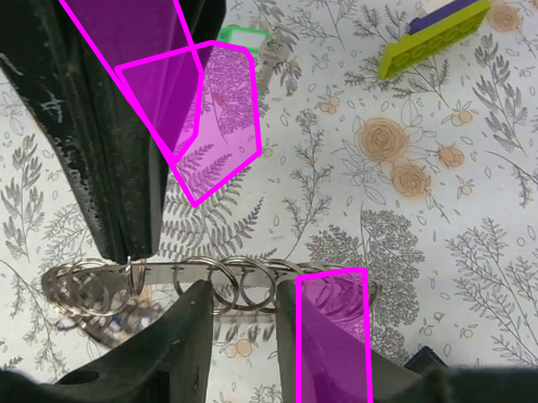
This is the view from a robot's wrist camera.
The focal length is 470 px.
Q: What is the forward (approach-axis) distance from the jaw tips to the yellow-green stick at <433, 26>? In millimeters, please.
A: 282 millimeters
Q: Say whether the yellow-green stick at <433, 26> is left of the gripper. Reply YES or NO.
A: NO
